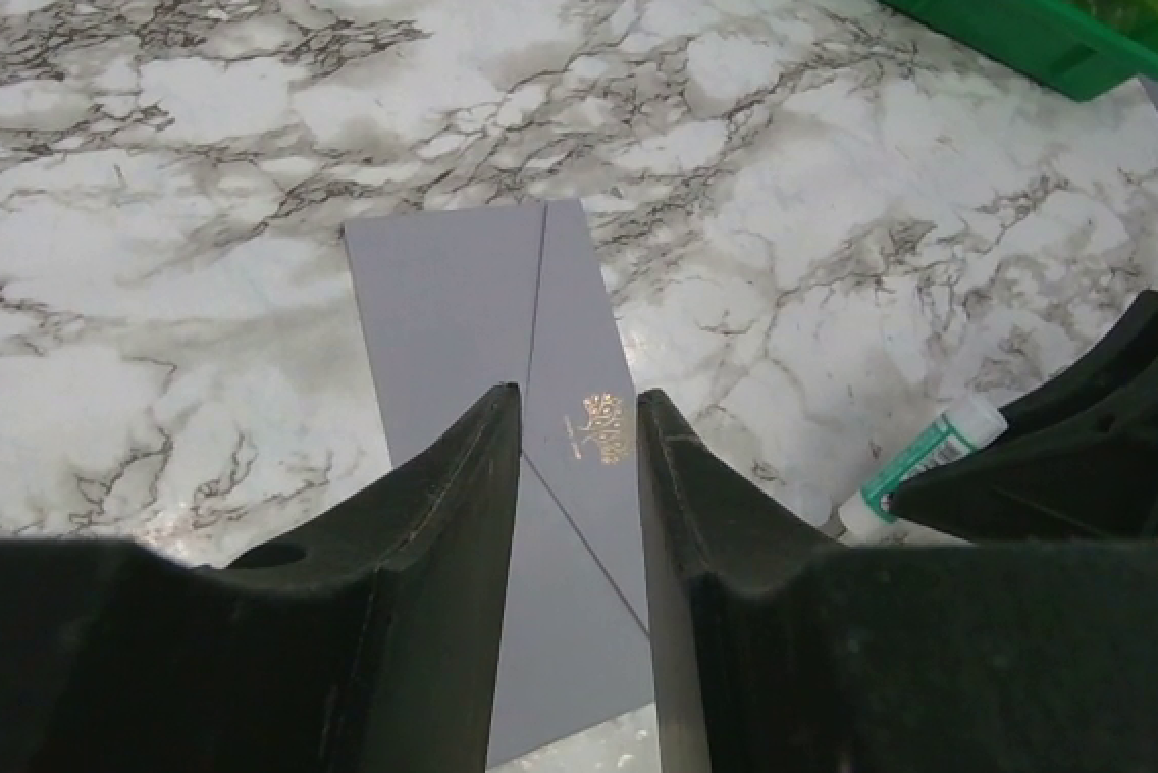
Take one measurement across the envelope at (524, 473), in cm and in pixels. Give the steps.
True size ≈ 21.8 cm
Edge pixels: (459, 212), (588, 726)
Size in pixels = √((588 − 459)² + (726 − 212)²) = 530 px
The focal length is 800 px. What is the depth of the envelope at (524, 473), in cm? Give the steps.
Depth = focal length × true size ÷ size in pixels = 800 × 21.8 ÷ 530 = 32.9 cm
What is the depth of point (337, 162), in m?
0.34
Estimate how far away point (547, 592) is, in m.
0.32
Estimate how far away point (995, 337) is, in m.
0.47
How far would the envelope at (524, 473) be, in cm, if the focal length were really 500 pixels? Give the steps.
Depth = focal length × true size ÷ size in pixels = 500 × 21.8 ÷ 530 = 20.6 cm
